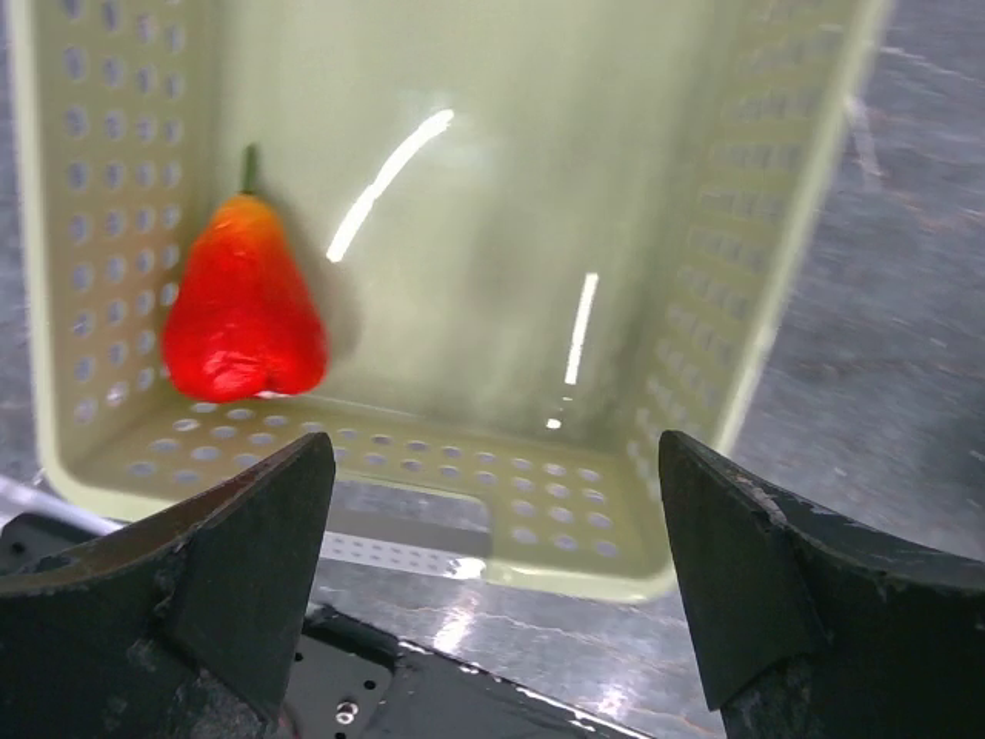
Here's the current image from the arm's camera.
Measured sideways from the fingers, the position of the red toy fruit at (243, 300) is three inches left.
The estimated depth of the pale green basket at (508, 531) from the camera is eight inches.
